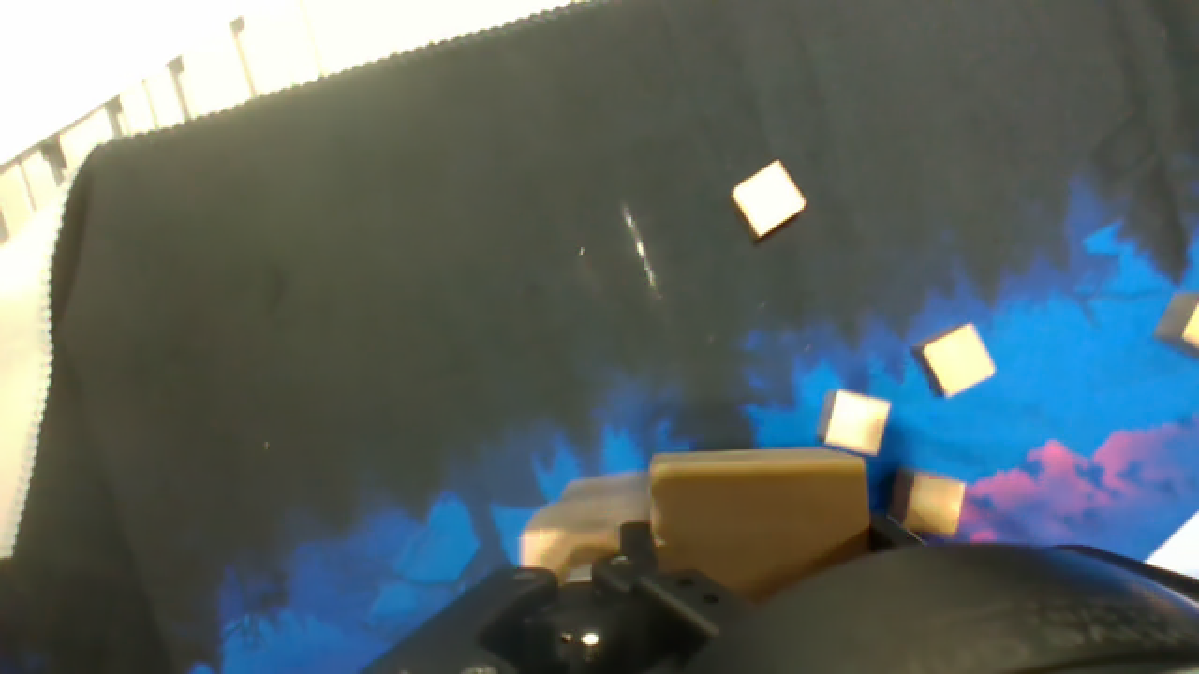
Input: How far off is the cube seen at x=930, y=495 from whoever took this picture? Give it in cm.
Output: Looks like 47.8 cm.
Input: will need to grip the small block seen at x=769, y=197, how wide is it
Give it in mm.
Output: Just about 32 mm.
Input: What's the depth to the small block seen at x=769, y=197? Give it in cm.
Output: Estimated at 47.9 cm.
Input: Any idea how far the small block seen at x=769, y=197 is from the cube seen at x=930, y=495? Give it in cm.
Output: The distance is about 19.1 cm.
